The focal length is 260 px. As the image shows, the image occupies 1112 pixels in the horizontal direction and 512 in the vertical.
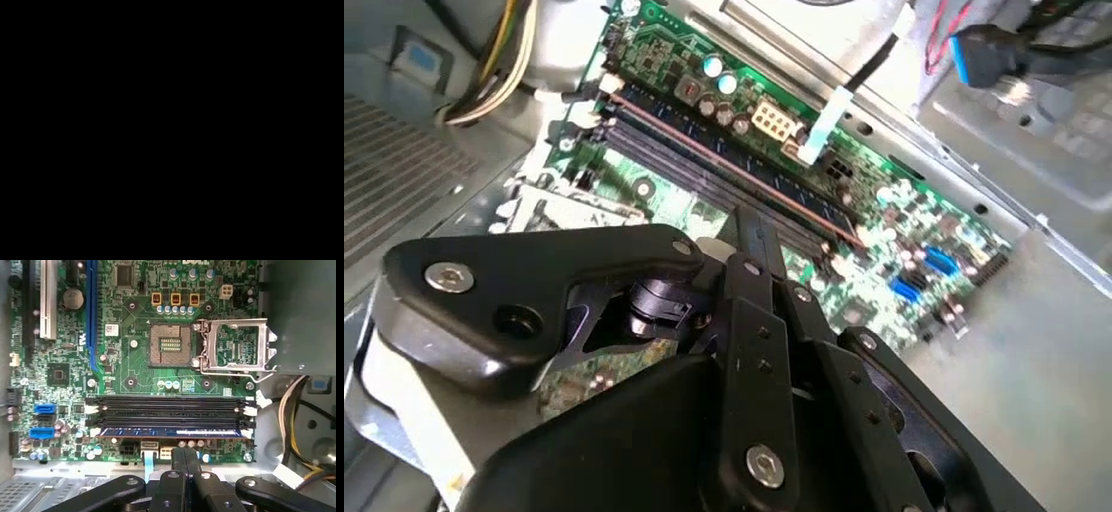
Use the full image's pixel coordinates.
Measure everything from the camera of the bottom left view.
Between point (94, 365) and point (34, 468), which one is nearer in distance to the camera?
point (94, 365)

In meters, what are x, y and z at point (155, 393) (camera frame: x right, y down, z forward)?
(-0.012, 0.007, 0.257)

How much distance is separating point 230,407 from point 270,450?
0.230 feet

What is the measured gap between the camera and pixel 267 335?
22.9 centimetres

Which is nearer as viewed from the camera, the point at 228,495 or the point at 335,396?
the point at 228,495

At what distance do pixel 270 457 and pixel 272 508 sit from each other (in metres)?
0.19

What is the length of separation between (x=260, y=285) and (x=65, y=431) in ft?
0.80

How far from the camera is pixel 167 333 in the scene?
0.829 ft

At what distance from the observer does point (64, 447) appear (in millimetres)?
260

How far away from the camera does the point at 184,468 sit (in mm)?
136

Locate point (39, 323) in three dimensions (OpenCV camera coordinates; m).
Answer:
(-0.123, -0.060, 0.243)

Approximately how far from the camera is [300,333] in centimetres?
19.3

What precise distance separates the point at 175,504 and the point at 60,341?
0.21 metres

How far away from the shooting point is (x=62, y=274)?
9.70 inches

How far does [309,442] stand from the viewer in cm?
27.4

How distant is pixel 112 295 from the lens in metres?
0.25

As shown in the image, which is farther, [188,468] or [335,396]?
[335,396]
